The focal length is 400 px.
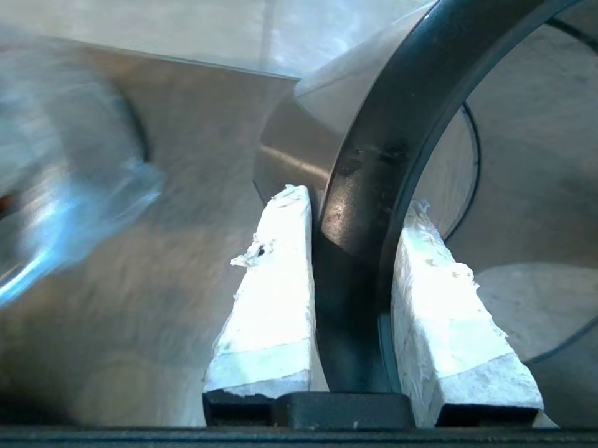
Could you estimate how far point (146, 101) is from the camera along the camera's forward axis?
23.14 inches

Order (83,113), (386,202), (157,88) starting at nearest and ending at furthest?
(386,202) < (83,113) < (157,88)

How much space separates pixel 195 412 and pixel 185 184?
0.402 m

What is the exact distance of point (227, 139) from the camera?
623mm

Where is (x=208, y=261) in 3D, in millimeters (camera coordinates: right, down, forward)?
(-146, 60, 655)

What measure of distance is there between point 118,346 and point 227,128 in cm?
38.5

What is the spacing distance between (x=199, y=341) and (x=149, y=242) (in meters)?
0.190

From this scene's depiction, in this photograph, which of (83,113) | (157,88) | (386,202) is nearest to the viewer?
(386,202)

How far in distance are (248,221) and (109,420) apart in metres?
0.404

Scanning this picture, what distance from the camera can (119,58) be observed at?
0.569m

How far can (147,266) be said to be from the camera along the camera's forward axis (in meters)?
0.628

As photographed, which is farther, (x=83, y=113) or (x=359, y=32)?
(x=359, y=32)

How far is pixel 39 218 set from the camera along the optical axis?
1.030 ft

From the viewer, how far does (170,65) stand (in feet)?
1.923

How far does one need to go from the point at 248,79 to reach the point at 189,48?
0.301ft

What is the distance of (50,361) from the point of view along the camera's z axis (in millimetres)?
625

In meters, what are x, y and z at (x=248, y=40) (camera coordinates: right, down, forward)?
(-0.075, -0.274, 0.603)

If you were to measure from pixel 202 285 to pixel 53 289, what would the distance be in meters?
0.211

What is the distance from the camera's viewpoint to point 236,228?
0.654 meters

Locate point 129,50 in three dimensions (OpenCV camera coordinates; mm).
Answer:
(-237, -244, 570)

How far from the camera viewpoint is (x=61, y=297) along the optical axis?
23.83 inches

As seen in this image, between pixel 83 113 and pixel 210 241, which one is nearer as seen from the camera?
pixel 83 113

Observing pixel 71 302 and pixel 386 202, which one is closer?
pixel 386 202
